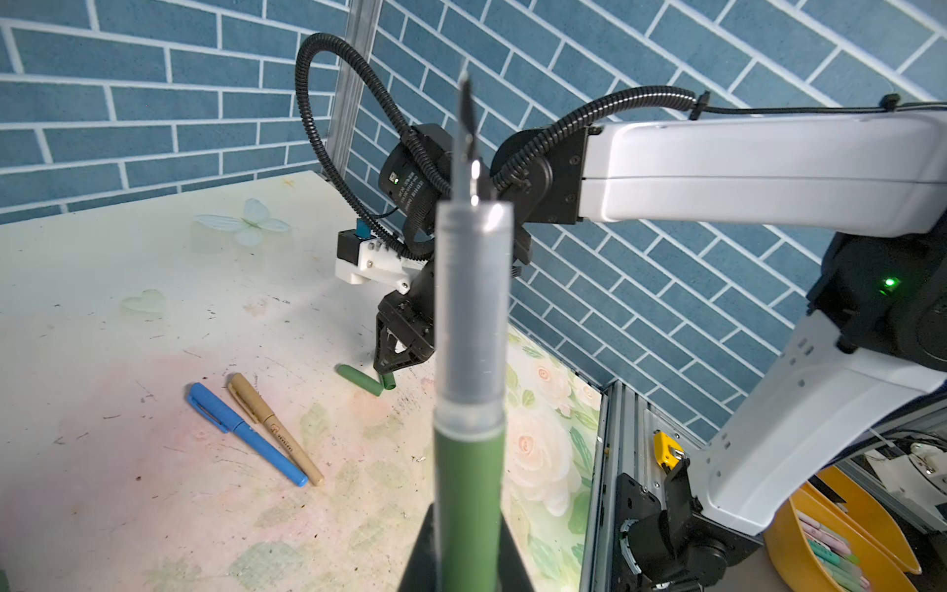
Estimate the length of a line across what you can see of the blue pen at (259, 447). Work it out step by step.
Actual size ≈ 13.5 cm
Endpoints: (189, 389), (305, 485)
Size in the image = √((305 - 189)² + (485 - 389)²) = 151 px
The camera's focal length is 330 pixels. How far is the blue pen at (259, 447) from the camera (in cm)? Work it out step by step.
Distance = focal length × actual size / size in the image = 330 × 13.5 / 151 = 29.5 cm
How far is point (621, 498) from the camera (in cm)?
45.5
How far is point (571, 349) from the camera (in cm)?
67.0
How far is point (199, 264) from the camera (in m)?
0.41
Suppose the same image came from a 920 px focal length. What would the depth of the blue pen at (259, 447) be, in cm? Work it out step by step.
Distance = focal length × actual size / size in the image = 920 × 13.5 / 151 = 82.3 cm
